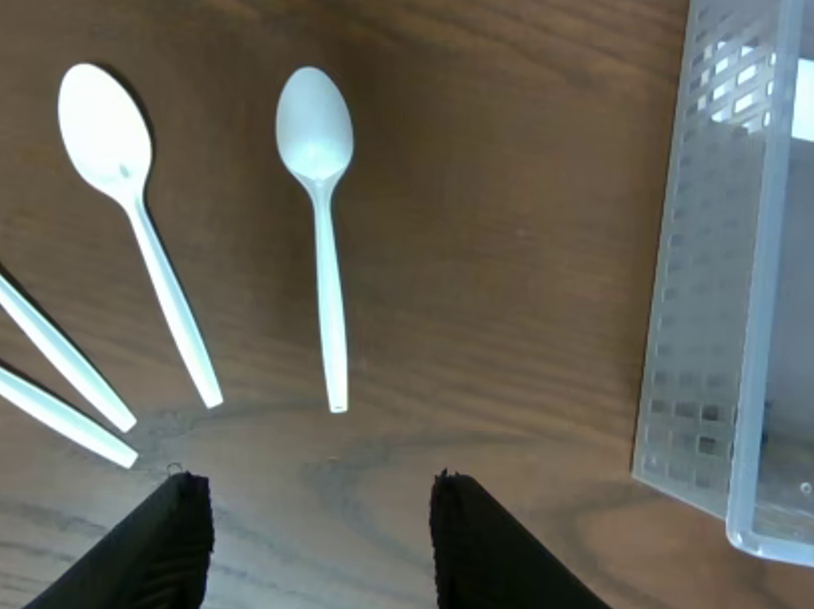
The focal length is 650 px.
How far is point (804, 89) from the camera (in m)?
0.344
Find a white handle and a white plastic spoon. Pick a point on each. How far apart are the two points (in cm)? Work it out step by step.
White handle: at (57, 347), depth ≈ 29.7 cm
White plastic spoon: at (101, 119), depth ≈ 30.7 cm
Offset in the image plane ≈ 10.8 cm
Depth offset = 30.7 - 29.7 = 1.0 cm
Total distance = √(offset in the image plane² + depth offset²) = √(10.8² + 1.0²) = 10.8 cm
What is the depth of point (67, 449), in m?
0.295
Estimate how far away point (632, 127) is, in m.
0.337
